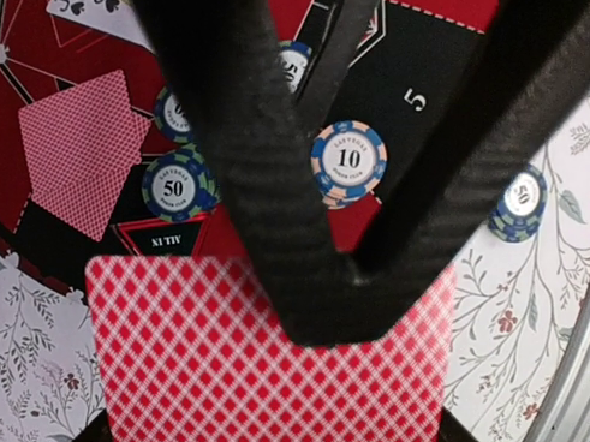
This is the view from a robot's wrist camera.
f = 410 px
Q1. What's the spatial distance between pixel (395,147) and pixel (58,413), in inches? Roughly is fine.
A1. 13 in

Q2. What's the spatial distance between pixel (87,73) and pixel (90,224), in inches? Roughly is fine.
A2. 4 in

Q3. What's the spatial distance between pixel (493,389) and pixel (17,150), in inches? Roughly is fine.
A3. 15 in

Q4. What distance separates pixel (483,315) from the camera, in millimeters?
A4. 258 mm

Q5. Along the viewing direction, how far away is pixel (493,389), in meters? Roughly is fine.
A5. 0.27 m

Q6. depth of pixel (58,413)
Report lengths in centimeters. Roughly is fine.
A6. 27 cm

